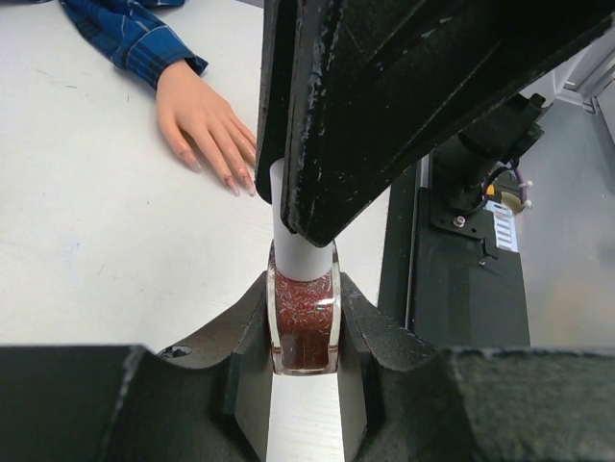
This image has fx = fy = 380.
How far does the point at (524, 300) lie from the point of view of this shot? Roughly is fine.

Roughly 42 cm.

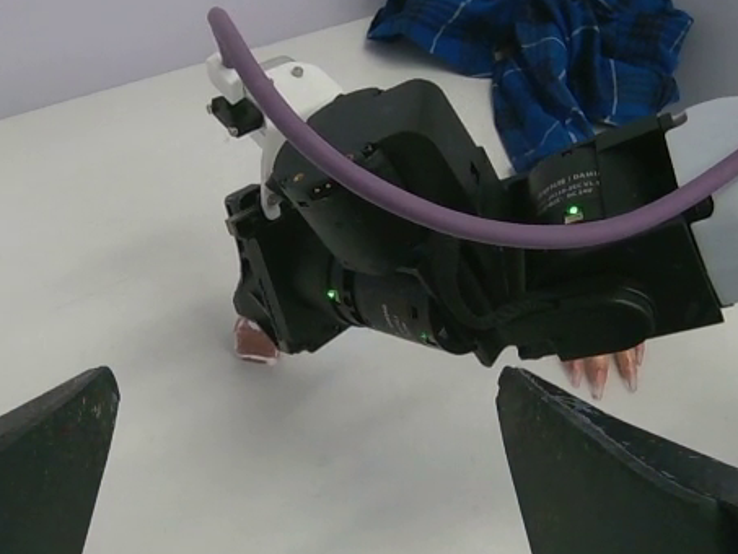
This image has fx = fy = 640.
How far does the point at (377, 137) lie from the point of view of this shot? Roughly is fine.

Roughly 23 cm.

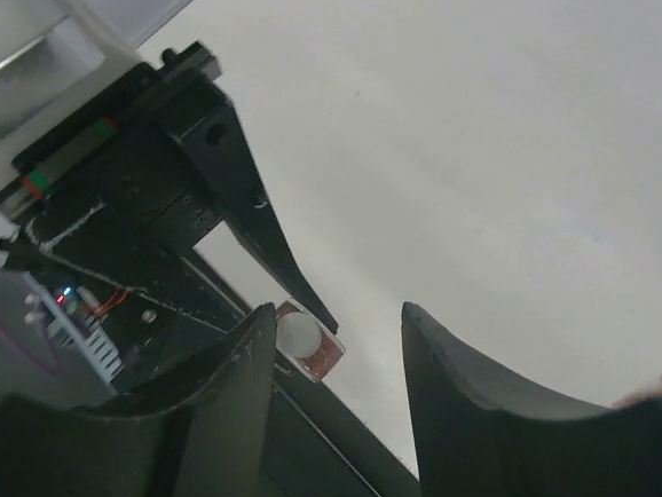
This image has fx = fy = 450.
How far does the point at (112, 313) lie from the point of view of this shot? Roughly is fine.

Roughly 50 cm.

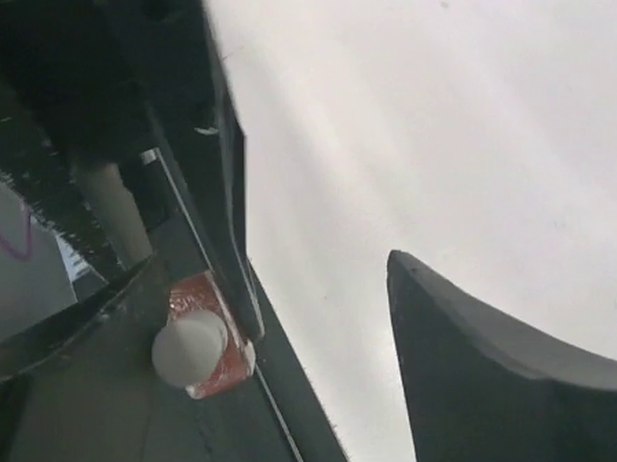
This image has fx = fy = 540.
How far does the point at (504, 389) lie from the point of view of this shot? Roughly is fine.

Roughly 8 cm.

